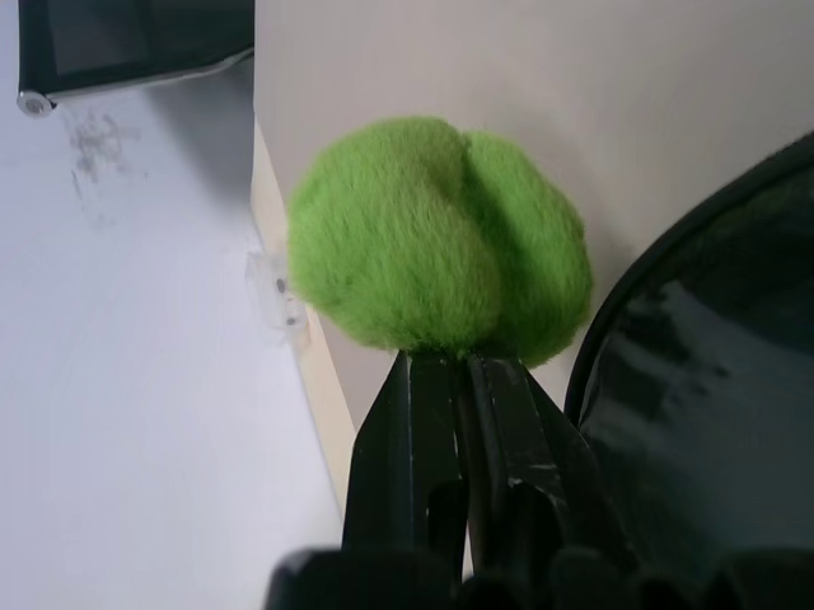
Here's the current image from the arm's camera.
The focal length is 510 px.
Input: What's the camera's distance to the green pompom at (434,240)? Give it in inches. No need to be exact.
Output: 3
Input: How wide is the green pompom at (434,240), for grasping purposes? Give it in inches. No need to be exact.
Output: 2
